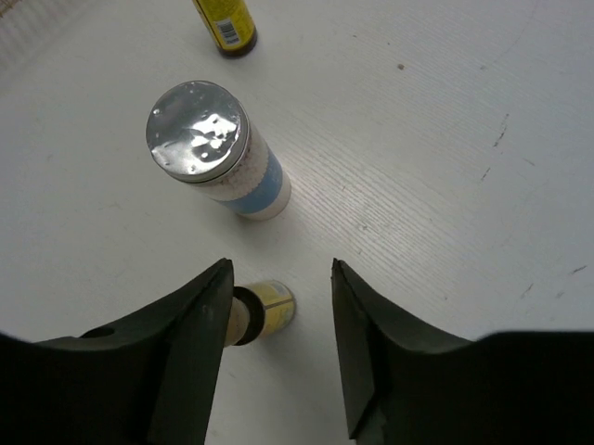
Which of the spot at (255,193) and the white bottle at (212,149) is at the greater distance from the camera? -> spot at (255,193)
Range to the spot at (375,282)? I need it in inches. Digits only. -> 12.6
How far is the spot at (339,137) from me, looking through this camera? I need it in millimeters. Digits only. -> 343
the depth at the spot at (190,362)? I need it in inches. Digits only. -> 3.6
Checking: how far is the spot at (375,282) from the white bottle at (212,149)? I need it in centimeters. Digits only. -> 19.1
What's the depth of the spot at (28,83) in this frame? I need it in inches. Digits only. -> 16.1
